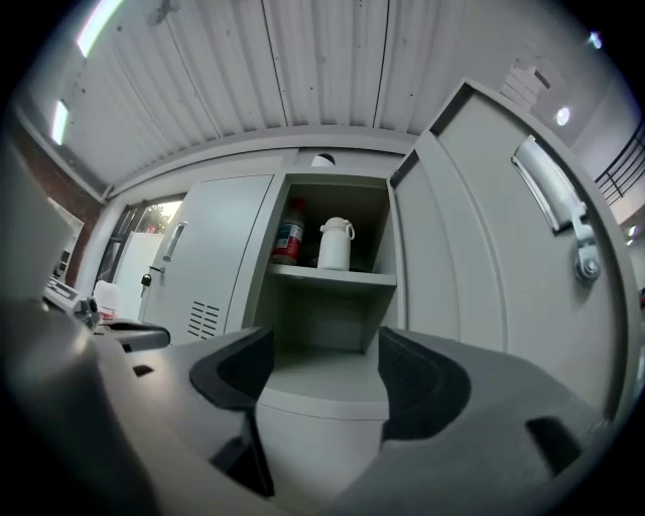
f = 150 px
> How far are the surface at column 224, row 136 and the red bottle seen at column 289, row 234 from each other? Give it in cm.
162.9 centimetres
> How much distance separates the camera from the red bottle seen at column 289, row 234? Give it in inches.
15.0 inches
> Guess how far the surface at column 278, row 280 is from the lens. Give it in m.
0.361 metres
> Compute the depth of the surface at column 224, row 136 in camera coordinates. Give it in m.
1.128 metres
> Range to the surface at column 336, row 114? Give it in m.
0.970 metres
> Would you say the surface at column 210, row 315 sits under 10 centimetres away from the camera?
Nope
